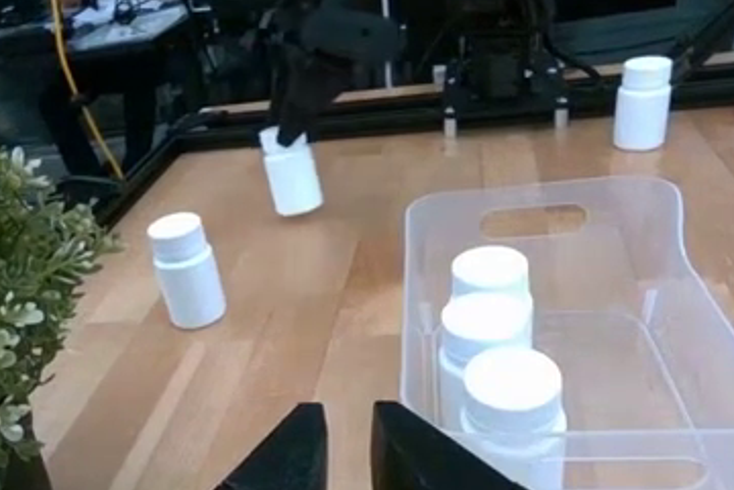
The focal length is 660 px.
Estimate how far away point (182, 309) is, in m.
0.454
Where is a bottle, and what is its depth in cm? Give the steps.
Pixel: (176, 235)
Edge pixels: (170, 214), (202, 326)
Size in pixels = √((202 − 170)² + (326 − 214)²) = 116 px
Real size ≈ 7.9 cm
Depth = focal length × real size ÷ size in pixels = 660 × 7.9 ÷ 116 = 44.9 cm
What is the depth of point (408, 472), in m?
0.082
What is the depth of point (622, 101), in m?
0.574
